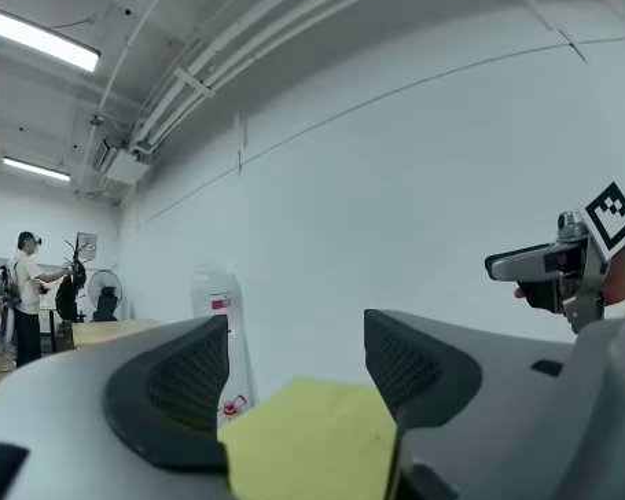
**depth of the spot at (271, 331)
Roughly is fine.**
1.3 metres

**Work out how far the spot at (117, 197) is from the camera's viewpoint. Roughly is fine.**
3.3 metres

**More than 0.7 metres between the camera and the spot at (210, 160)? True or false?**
True

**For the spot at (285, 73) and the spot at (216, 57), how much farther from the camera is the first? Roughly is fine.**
0.3 metres

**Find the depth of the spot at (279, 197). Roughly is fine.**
1.3 metres

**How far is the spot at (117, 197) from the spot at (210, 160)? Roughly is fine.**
3.6 metres

